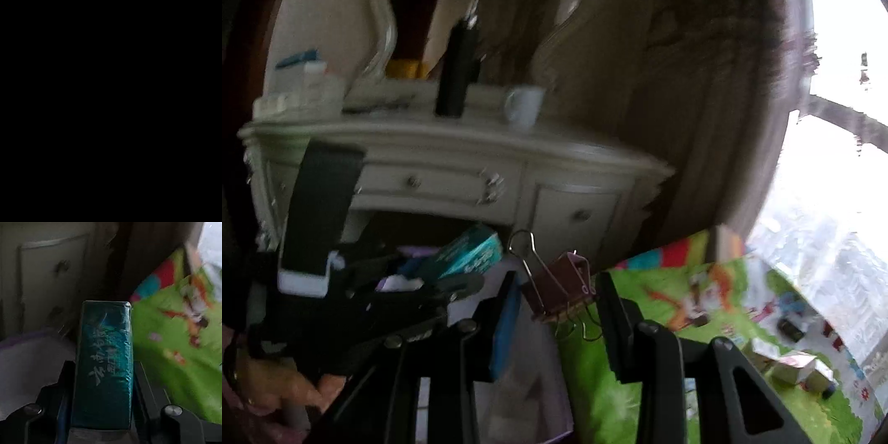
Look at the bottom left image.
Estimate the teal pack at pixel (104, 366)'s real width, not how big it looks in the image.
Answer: approximately 2.6 centimeters
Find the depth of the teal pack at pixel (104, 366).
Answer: approximately 10.0 centimeters
